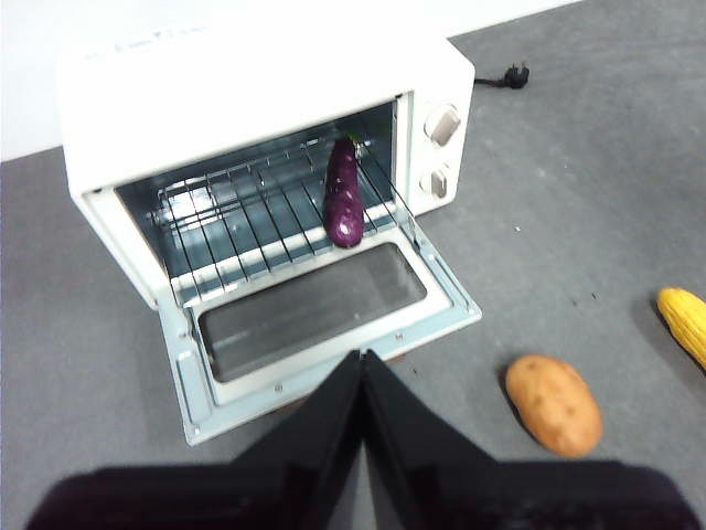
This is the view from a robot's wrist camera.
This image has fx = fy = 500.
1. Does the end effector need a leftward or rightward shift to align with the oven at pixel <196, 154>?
left
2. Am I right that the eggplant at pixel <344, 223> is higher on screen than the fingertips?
yes
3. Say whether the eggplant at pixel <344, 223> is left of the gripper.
yes
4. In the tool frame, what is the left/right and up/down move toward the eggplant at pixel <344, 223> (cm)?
1.8 to the left, 6.1 down
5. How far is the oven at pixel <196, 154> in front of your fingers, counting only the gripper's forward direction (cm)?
30.6
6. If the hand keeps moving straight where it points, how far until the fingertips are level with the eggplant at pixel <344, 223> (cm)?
36.4
